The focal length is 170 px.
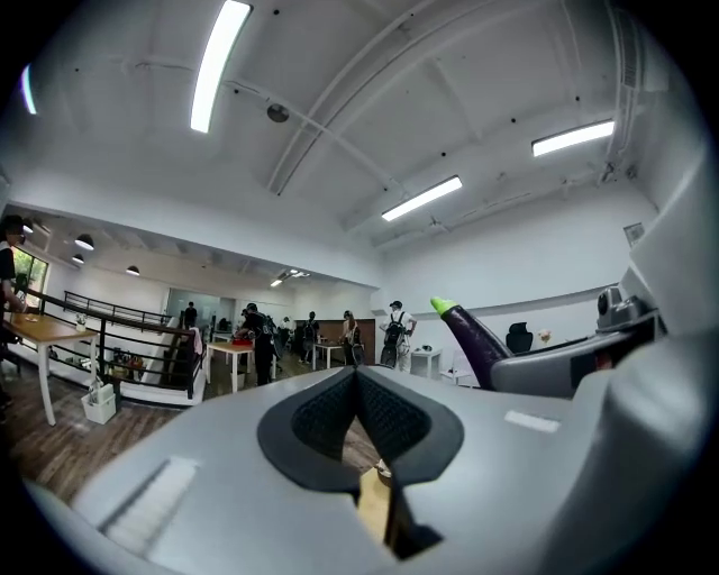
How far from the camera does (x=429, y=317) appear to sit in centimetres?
343.2

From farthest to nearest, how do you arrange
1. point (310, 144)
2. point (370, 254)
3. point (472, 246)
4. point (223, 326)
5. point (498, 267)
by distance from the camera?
point (223, 326) → point (370, 254) → point (472, 246) → point (498, 267) → point (310, 144)

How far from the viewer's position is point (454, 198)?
2.764 metres

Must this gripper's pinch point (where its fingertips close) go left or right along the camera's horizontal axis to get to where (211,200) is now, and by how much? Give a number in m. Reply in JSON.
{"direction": "left", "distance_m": 2.194}

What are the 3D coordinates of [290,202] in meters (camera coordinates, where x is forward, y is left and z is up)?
(2.919, 1.232, 1.559)

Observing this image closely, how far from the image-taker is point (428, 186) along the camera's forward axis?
103.18 inches

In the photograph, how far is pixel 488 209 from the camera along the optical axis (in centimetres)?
257.1

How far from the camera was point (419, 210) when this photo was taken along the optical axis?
10.311 feet

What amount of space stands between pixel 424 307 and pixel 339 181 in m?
2.992

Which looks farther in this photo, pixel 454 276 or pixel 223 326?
pixel 223 326

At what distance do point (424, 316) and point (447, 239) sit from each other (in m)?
1.732

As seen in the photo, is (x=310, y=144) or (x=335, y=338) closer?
(x=310, y=144)

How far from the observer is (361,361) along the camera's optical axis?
4.128m

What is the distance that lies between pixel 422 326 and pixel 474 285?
1365 mm

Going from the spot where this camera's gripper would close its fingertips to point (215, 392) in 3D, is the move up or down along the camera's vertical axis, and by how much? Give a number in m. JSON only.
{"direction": "down", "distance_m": 1.665}

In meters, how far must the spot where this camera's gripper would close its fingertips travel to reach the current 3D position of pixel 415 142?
2.833

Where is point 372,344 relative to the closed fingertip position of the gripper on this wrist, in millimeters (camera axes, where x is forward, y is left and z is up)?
(4459, -463, -1611)

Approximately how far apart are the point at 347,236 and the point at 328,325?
11.664 ft

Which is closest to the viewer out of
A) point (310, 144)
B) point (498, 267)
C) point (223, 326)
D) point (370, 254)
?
point (310, 144)

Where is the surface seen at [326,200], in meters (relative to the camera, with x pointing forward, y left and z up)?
(3.136, 0.577, 1.675)

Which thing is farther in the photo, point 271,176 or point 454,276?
point 454,276

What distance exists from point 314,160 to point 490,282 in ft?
11.645

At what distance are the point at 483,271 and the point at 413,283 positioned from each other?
1495 mm

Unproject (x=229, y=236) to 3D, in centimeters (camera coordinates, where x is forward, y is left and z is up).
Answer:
(213.4, 186.5, 71.9)

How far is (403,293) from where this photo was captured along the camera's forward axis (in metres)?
3.916

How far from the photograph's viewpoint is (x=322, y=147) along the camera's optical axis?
1907 millimetres

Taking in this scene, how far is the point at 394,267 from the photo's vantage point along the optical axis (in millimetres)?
4221
